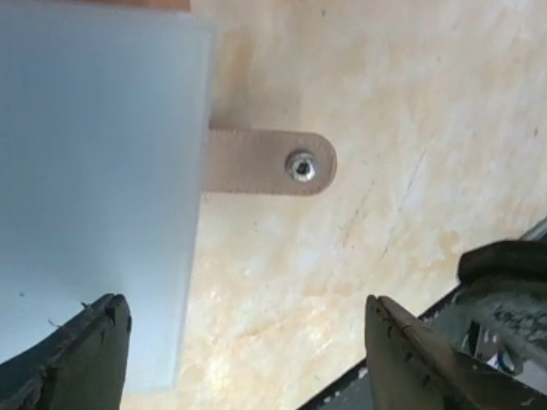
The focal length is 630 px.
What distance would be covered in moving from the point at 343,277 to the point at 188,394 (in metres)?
0.10

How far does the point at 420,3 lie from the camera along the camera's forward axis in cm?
26.7

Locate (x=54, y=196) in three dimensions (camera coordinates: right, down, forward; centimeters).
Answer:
(-5.2, -0.2, 14.8)

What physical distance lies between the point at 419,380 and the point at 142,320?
0.10 m

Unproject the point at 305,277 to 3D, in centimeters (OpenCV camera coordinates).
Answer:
(1.3, 3.2, 27.2)

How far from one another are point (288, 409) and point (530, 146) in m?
0.24

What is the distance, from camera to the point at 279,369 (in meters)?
0.28

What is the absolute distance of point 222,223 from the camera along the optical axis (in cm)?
22.0

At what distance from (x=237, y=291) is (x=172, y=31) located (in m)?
0.11

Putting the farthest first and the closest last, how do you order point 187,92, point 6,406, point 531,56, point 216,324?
1. point 531,56
2. point 216,324
3. point 187,92
4. point 6,406

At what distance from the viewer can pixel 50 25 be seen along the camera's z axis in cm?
13.6

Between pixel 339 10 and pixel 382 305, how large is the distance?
12.9cm

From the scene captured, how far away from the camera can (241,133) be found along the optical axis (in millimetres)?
198

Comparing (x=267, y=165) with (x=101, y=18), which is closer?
(x=101, y=18)

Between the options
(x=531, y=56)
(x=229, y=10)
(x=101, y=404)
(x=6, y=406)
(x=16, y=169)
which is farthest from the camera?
(x=531, y=56)

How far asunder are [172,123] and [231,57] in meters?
0.04

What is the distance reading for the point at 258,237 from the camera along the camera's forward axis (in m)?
0.24

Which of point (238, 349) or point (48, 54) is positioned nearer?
point (48, 54)

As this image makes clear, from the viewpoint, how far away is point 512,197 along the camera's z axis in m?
0.43

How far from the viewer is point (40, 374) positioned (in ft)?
0.30

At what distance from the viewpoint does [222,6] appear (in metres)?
0.19

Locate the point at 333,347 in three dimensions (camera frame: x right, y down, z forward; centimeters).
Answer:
(2.9, 7.1, 31.1)

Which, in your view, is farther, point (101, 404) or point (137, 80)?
point (137, 80)
